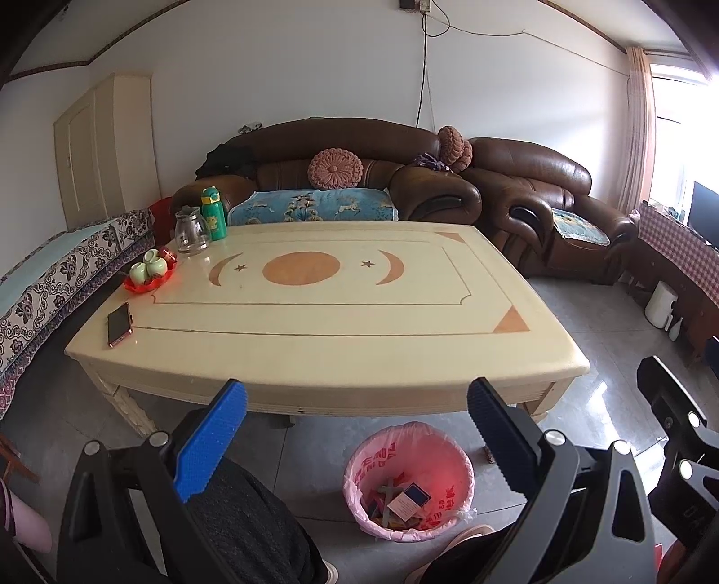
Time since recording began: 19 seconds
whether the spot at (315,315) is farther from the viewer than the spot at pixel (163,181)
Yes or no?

no

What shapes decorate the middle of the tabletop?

A brown oval sits between two crescents, each with a small star.

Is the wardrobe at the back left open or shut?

Shut

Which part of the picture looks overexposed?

The window at the right edge is washed out by bright daylight.

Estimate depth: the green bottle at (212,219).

Looks like 89.4 cm.

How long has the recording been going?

19 seconds

